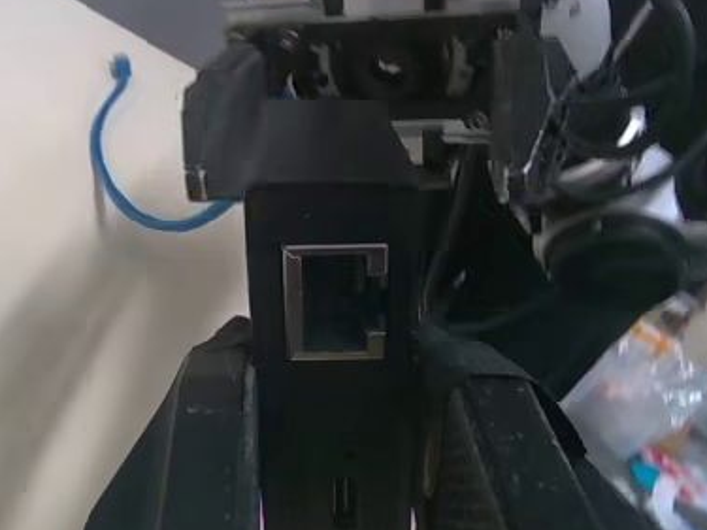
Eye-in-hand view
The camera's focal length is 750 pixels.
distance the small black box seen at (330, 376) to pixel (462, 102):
11.5 centimetres
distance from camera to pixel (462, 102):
18.4 centimetres
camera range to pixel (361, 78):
18.0 centimetres
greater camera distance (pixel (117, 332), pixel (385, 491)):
pixel (117, 332)
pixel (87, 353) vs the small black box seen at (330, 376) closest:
the small black box seen at (330, 376)
